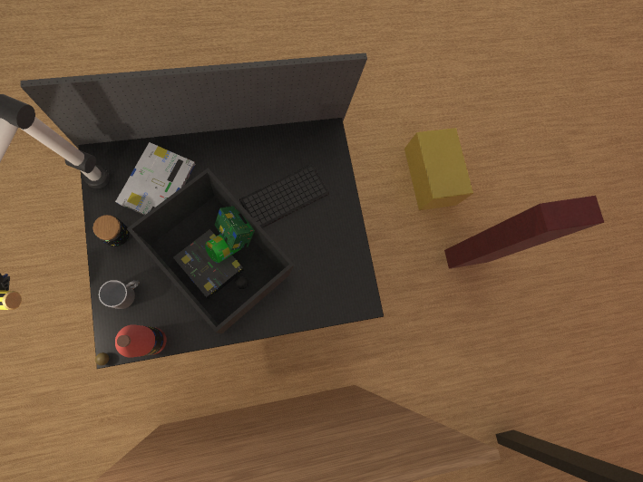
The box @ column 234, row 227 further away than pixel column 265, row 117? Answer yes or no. no
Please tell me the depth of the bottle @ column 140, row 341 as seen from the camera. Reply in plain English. From the viewpoint of this photo, the bottle @ column 140, row 341 is 1.10 m away.
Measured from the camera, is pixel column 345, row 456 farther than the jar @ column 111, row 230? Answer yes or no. no
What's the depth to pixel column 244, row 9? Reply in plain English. Measured from the camera, pixel column 244, row 9 is 2.60 m away.
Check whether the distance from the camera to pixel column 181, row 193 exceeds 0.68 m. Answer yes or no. yes
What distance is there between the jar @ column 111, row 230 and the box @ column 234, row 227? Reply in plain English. Going straight from the jar @ column 111, row 230 to the box @ column 234, row 227 covers 0.41 m.
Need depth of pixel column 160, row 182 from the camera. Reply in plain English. The camera is separated from pixel column 160, row 182 by 1.45 m.
